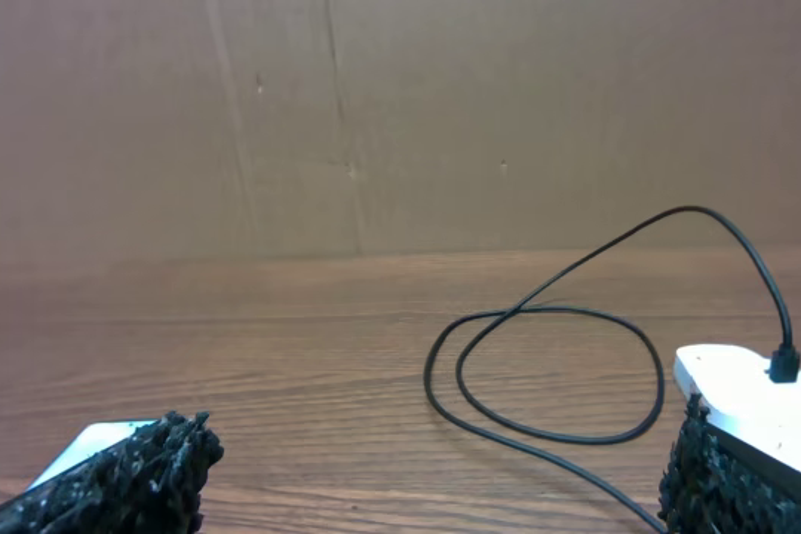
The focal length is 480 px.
### how far in front of the tool tip is the connector, along the approach
16.0 cm.

### What left-right shift would put the TCP in line with the connector?
Right 20.0 cm.

